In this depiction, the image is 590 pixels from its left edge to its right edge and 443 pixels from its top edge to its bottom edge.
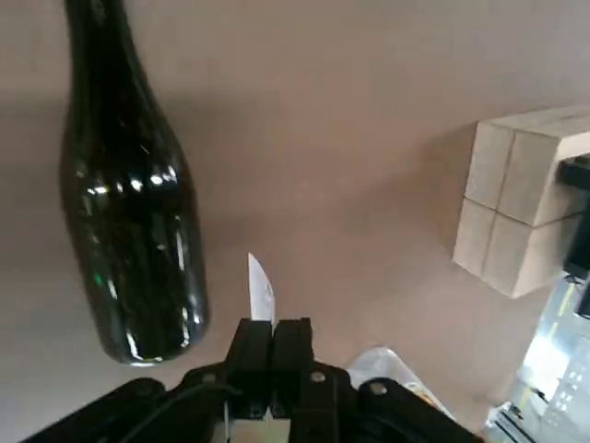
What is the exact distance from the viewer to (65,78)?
23.7 cm

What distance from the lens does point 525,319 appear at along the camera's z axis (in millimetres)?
695

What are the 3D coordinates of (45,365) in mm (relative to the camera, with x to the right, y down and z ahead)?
(-223, 124, 313)

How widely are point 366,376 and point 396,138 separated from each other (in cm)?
33.3

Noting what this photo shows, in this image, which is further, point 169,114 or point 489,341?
point 489,341

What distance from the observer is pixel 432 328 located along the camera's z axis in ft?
1.84

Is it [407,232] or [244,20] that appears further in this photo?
[407,232]

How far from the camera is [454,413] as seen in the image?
73.4cm

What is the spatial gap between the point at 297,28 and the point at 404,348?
1.536ft

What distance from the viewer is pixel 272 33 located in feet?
0.93

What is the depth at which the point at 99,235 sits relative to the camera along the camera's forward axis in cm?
22.0

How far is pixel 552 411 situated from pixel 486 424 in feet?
7.90

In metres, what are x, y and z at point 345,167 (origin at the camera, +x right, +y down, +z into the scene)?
(0.048, -0.059, 0.366)

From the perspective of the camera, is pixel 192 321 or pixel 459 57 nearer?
pixel 192 321

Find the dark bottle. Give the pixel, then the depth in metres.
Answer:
(130,211), 0.222 metres

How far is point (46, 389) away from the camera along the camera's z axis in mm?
322

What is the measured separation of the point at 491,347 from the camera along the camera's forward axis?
26.83 inches

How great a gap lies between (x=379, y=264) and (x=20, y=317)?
365 mm

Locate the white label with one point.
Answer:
[262,291]
